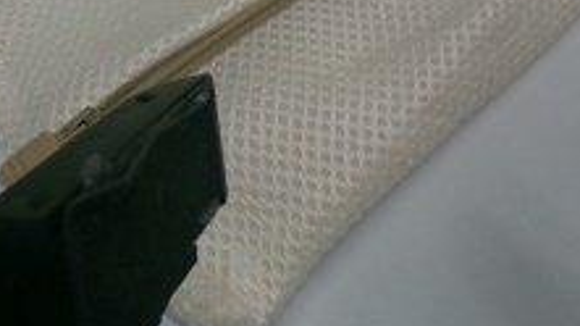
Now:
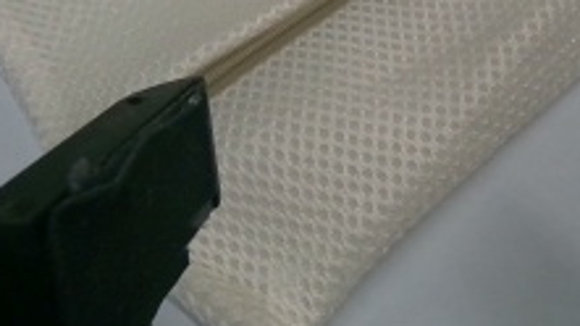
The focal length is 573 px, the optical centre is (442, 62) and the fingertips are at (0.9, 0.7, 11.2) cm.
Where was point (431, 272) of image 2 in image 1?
[388, 250]
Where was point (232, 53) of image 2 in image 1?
[191, 45]
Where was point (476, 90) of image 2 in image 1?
[429, 77]
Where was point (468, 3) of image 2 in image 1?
out of view
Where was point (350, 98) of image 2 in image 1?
[308, 86]
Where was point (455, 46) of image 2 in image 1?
[409, 34]
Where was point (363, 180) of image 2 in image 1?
[321, 164]
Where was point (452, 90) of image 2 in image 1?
[407, 77]
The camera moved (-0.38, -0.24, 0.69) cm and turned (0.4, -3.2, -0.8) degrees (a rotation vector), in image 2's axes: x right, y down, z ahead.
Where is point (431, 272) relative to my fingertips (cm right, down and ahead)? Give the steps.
Same point in image 1: (388, 250)
Lens distortion: small
With the camera's turn undone = (388, 250) rotated by (-0.4, 3.2, 0.8) degrees = (417, 253)
Shift in y = 253 − 272 = -19 px
Pixels from centre = 253 − 62 = 191 px
Depth = (focal length × move down − pixels from centre × move ahead) / shift = (573 × (-0.24) − 191 × 0.69) / (-19) = (-137.52 − 131.79) / (-19) = -269.31 / (-19) = 14.2 cm
Right of the camera = (x − centre x) × depth / focal length = (431 − 442) × 14.2 / 573 = -0.3 cm
Down from the camera = (y − centre y) × depth / focal length = (272 − 62) × 14.2 / 573 = 5.2 cm
Offset = (right, down, depth) − fingertips = (-0.3, 5.2, 14.2) − (0.9, 0.7, 11.2) = (-1.2, 4.5, 3.0) cm
Between the fingers? no
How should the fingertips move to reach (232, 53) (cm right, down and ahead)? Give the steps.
Same point in image 1: (191, 45)
Lens distortion: small
With the camera's turn undone = (191, 45) rotated by (-0.4, 3.2, 0.8) degrees = (229, 46)
Shift in y = 46 − 53 = -7 px, too small to triangulate
Estimated depth ≈ 16.6 cm
Right of the camera = (x − centre x) × depth / focal length = (232 − 442) × 16.6 / 573 = -6.1 cm
Down from the camera = (y − centre y) × depth / focal length = (53 − 62) × 16.6 / 573 = -0.3 cm
Offset = (right, down, depth) − fingertips = (-6.1, -0.3, 16.6) − (0.9, 0.7, 11.2) = (-7.0, -1.0, 5.4) cm
Between the fingers? no
